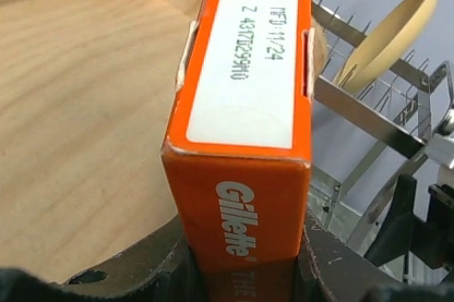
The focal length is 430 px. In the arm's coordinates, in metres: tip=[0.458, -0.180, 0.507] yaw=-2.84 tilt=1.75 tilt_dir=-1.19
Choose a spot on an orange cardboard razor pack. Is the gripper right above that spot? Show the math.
Orange cardboard razor pack: pixel (236, 146)
Spot straight below the gripper: (196, 294)
Error right in the picture ≈ -0.026 m (as if seen from straight overhead; perspective puts the point's pixel right of the landing spot)
Error up in the picture ≈ -0.051 m (as if seen from straight overhead; perspective puts the point's pixel above the landing spot)
Picture right, in the arm's axes = (cos(yaw), sin(yaw)) = (cos(-2.84), sin(-2.84)) = (-0.955, -0.297)
Picture up, in the arm's axes = (-sin(yaw), cos(yaw)) = (0.297, -0.955)
Move = error right × picture right + error up × picture up = -0.026 × (-0.955, -0.297) + (-0.051) × (0.297, -0.955) = (0.010, 0.056) m
New position = tip + move = (0.458, -0.180) + (0.010, 0.056) = (0.468, -0.124) m
Length of the move = √(0.010² + 0.056²) = 0.057 m
Lined up (within 0.02 m)? 0.057 ≥ 0.02, so no
